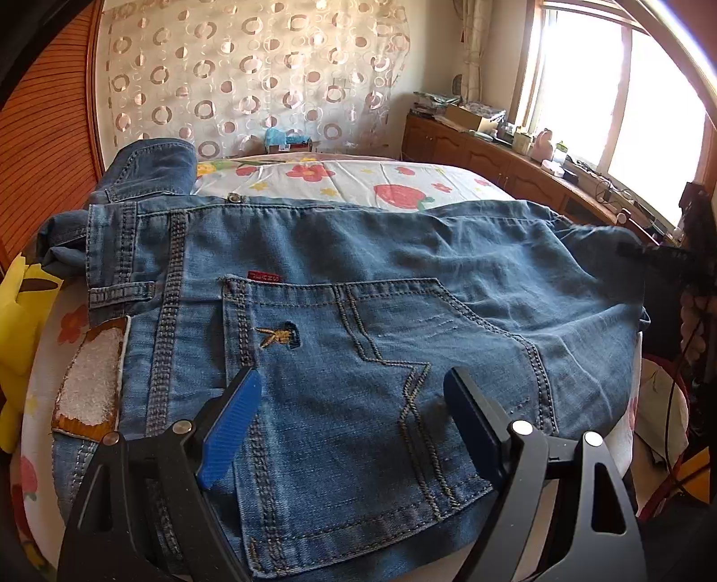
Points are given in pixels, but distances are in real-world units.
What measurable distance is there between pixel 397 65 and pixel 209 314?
2.174 m

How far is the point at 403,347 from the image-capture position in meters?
0.138

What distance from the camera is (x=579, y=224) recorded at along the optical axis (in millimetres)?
924

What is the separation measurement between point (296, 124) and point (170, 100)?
89.8 centimetres

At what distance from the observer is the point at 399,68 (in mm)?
1448

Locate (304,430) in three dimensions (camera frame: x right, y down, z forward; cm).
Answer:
(-1.9, 5.0, 10.0)

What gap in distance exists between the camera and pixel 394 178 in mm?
367

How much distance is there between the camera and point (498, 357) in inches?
5.22

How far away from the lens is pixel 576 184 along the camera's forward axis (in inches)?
39.45

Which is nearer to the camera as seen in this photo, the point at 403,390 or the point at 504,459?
the point at 504,459

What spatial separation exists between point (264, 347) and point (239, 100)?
6.221 feet

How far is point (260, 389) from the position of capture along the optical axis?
10.7cm

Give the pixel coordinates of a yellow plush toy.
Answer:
[23, 314]

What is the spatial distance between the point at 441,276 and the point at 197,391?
161 mm

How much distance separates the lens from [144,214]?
0.130 m

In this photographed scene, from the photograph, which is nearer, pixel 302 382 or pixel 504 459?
pixel 504 459

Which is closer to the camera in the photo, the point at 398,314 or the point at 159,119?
the point at 398,314

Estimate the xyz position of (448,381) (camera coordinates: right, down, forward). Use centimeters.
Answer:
(3.9, 3.2, 10.7)

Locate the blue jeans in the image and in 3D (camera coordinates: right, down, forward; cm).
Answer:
(359,314), at (0.4, 0.6, 15.1)
